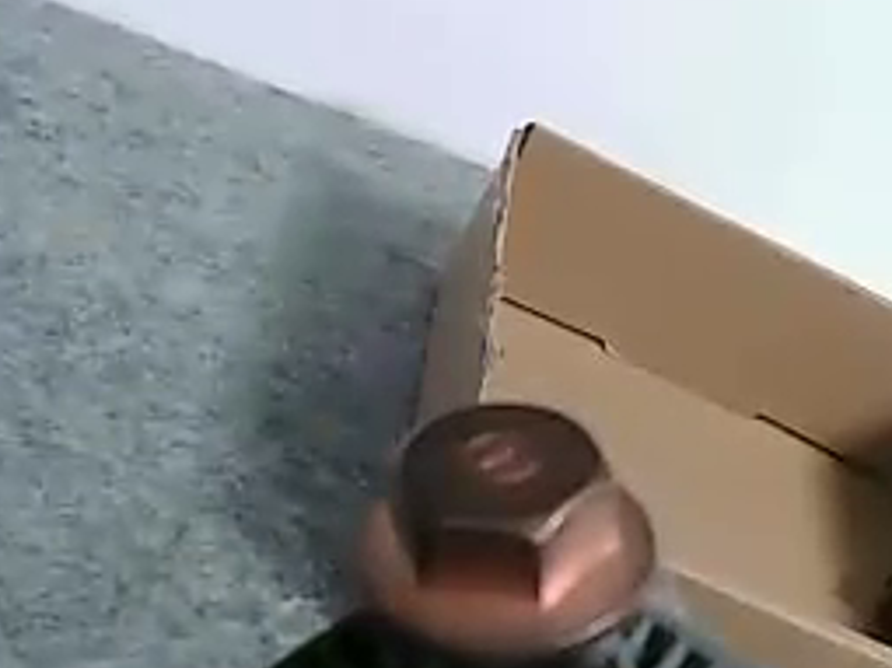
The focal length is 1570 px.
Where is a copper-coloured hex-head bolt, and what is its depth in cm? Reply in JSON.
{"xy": [505, 547], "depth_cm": 10.9}
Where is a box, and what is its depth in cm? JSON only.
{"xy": [816, 445], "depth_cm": 46.4}
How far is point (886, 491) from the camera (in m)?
0.47
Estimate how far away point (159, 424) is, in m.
0.34
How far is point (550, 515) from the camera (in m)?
0.11
